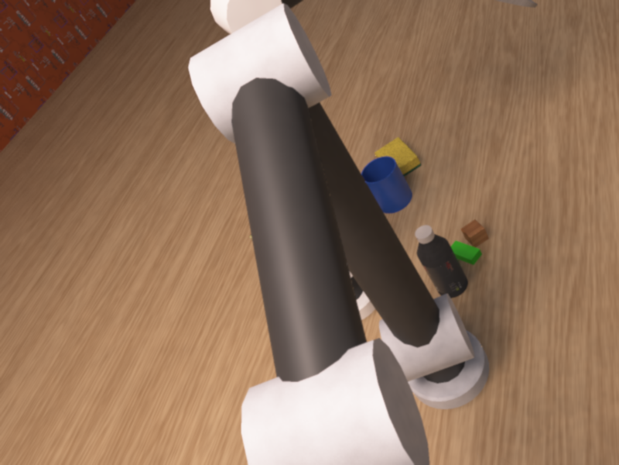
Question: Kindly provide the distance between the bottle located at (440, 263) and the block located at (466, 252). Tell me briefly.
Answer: Just about 12.2 centimeters.

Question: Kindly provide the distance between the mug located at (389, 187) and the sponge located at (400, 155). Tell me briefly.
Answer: Just about 15.7 centimeters.

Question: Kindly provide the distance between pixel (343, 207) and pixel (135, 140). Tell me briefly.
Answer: Just about 187.3 centimeters.

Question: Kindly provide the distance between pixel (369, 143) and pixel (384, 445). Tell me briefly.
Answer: Just about 116.2 centimeters.

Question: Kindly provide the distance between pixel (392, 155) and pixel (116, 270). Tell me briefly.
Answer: Just about 91.0 centimeters.

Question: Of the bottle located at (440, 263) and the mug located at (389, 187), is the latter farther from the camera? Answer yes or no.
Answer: yes

